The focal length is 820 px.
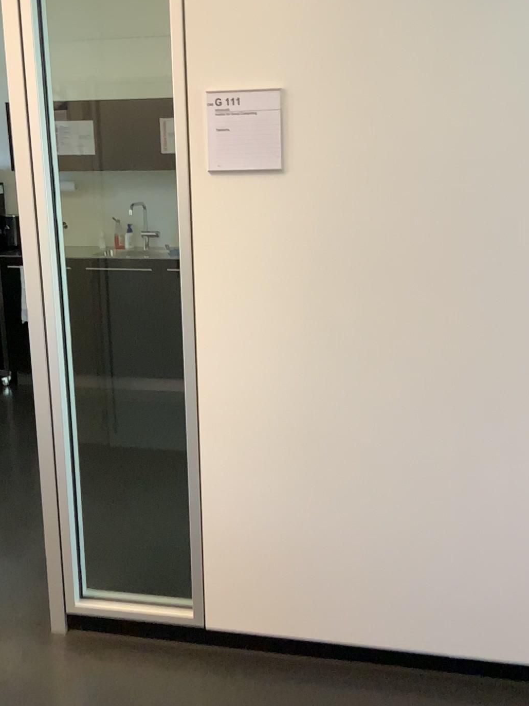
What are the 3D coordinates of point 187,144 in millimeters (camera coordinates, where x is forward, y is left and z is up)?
(2280, 213, 583)

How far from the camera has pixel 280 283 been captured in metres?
2.32

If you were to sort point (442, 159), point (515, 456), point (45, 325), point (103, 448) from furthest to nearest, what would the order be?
1. point (103, 448)
2. point (45, 325)
3. point (515, 456)
4. point (442, 159)

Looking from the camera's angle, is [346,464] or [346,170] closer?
[346,170]

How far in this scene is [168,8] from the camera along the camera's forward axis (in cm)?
219

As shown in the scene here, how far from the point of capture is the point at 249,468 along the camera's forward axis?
248cm

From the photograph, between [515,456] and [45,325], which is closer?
[515,456]

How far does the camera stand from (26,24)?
225cm

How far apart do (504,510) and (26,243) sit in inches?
62.3

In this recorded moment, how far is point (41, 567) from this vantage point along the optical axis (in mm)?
3005

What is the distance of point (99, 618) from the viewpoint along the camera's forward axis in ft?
8.88

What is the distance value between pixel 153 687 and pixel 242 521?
538 millimetres

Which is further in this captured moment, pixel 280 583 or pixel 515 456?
pixel 280 583

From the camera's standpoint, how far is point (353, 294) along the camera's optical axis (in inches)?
90.0

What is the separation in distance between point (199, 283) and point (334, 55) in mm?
724

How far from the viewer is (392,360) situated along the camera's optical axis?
2310 mm

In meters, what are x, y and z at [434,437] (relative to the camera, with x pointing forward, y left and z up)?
(2.34, -0.48, -0.24)

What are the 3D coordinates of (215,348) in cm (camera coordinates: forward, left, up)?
(241, 14, 1)

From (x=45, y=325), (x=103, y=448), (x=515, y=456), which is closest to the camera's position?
(x=515, y=456)

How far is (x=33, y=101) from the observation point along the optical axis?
2.28 meters

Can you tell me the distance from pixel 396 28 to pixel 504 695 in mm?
1864

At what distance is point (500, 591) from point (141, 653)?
3.64 feet

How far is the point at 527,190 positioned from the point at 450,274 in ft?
0.96
